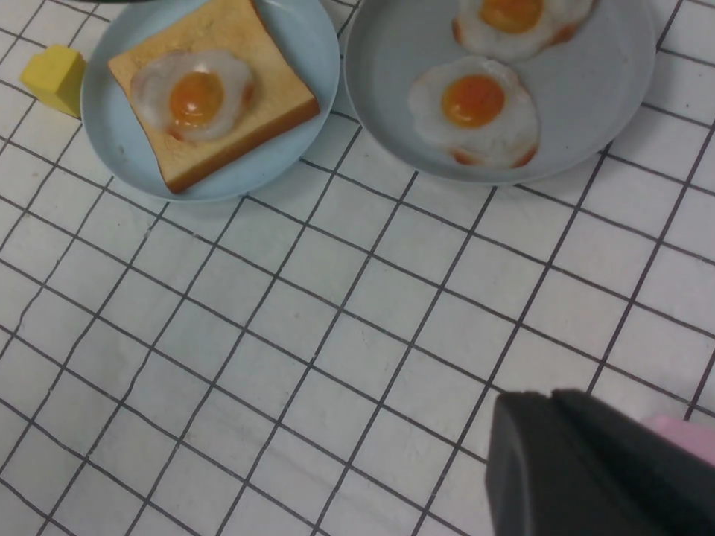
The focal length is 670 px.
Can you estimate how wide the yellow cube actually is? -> 4.1 centimeters
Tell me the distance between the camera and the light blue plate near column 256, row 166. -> About 46.2 centimeters.
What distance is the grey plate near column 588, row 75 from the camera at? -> 42.7 centimeters.
